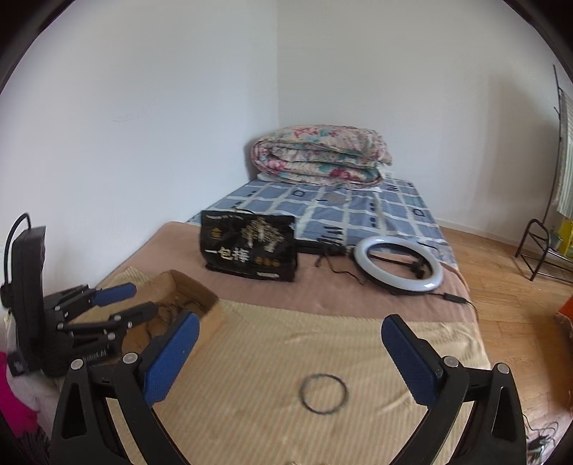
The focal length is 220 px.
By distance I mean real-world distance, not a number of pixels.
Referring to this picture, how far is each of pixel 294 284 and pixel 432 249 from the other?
49.3cm

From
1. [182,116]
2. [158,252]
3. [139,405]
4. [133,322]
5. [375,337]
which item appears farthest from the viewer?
[182,116]

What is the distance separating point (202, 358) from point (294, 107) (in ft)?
5.272

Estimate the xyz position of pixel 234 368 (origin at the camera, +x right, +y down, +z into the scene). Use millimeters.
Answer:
(-89, 198, 317)

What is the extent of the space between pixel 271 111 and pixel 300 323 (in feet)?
4.732

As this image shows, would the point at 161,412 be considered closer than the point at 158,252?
Yes

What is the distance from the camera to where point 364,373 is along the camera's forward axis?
301 millimetres

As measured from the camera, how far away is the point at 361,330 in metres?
0.377

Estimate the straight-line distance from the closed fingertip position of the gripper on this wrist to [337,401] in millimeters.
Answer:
247

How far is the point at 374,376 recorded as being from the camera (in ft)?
0.964

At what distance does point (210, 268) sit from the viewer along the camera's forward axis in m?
0.545

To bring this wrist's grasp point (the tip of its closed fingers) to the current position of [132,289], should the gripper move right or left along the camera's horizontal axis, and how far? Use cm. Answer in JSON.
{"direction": "left", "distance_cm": 18.4}

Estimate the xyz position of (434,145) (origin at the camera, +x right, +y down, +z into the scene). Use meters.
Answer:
(1.029, -0.729, 1.178)

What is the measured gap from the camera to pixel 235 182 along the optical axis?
3.731 ft

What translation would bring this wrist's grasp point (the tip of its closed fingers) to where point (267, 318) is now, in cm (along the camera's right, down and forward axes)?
(-4.2, 9.9, 28.0)

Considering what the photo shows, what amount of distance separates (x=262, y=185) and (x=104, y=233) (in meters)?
0.864

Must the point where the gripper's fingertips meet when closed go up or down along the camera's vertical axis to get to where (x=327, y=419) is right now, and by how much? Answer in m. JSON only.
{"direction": "down", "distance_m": 0.210}

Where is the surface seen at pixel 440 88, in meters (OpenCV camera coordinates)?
(1.046, -1.104, 0.931)

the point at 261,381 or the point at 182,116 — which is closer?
the point at 261,381

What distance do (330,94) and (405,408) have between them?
1.661 meters

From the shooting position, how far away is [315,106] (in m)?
1.323

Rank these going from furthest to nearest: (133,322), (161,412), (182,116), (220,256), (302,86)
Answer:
(302,86), (182,116), (220,256), (161,412), (133,322)

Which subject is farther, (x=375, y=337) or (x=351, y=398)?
(x=375, y=337)

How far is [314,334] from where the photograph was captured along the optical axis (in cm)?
37.6

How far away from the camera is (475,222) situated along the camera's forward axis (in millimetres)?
1316

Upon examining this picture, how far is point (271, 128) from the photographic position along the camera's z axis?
4.552ft

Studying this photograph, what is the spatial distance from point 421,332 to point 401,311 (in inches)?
2.69
